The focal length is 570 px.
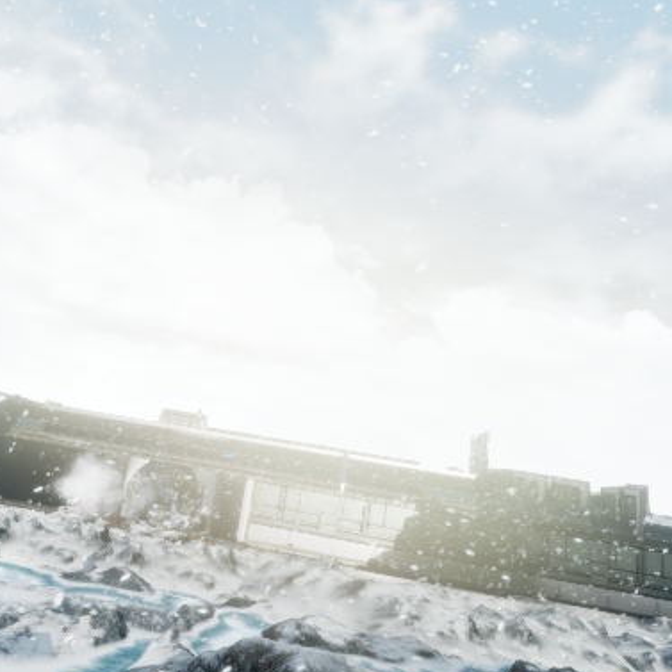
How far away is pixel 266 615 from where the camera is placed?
694 inches

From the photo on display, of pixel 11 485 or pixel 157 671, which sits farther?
pixel 11 485

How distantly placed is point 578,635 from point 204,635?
12698mm

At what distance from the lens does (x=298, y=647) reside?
1011 centimetres

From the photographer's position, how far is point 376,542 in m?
24.1

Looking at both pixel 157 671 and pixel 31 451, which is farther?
pixel 31 451

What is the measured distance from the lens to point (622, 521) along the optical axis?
1006 inches

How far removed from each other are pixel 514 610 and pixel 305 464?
10153mm

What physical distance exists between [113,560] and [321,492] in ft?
29.4

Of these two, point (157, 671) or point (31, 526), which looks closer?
point (157, 671)

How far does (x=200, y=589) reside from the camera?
1874 centimetres

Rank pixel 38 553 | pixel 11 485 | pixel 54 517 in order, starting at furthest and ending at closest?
pixel 11 485, pixel 54 517, pixel 38 553

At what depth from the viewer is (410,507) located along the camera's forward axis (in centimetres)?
2449

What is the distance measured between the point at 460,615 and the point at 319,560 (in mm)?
5435

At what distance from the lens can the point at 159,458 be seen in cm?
2515

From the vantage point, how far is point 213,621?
15921mm

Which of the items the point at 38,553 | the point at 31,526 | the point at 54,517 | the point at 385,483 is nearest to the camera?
the point at 38,553

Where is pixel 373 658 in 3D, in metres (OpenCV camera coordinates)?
(0.88, 8.59, 15.30)

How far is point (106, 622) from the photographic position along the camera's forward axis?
12.7 meters

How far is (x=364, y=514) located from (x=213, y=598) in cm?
796

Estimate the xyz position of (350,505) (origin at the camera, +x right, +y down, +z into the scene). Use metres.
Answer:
(0.45, 7.34, 24.47)

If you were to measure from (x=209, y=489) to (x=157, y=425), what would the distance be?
227 inches

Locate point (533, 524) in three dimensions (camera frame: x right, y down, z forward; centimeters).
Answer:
(797, 795, 2472)
